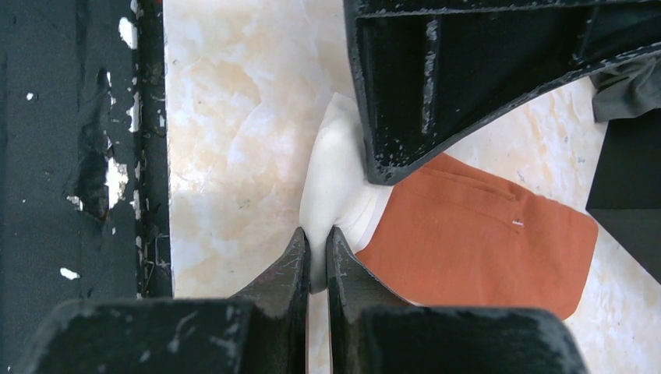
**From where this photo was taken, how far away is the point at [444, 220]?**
Approx. 20.3 centimeters

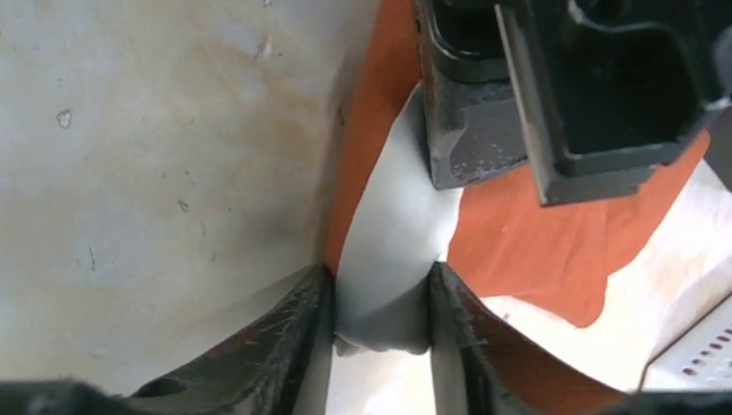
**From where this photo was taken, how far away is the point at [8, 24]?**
Approx. 9.2 centimeters

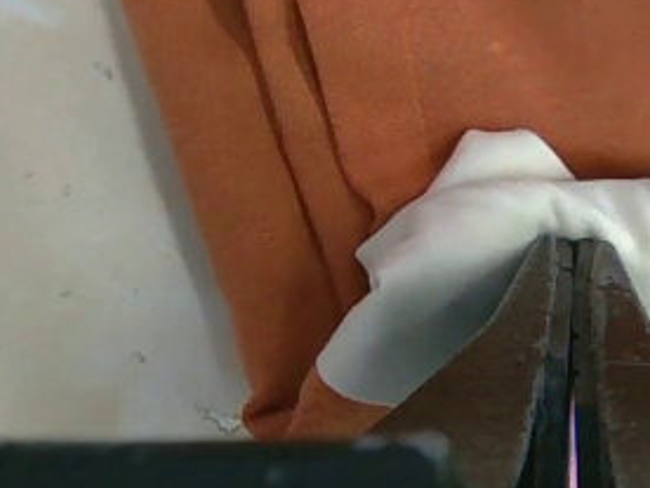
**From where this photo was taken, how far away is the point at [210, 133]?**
Approx. 14.8 centimeters

